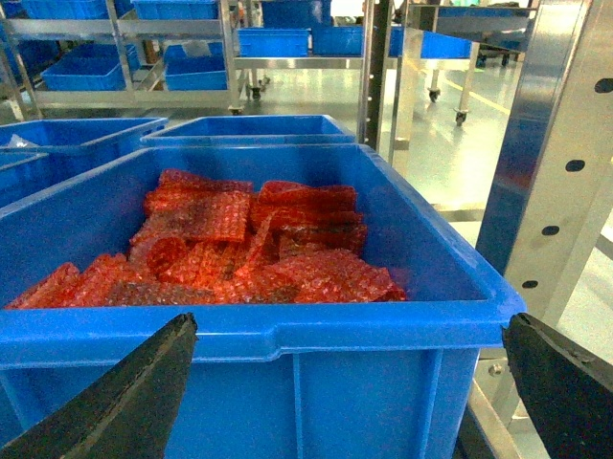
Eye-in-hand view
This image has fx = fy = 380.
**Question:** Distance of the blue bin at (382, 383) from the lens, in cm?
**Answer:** 19.1 cm.

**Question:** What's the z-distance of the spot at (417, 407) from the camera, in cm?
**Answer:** 20.1 cm.

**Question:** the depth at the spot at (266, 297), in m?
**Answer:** 0.323 m.

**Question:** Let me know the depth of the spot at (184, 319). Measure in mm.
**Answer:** 93 mm.

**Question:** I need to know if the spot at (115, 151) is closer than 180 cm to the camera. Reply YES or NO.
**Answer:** YES.

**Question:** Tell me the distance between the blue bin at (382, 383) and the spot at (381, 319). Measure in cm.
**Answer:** 4.4 cm.

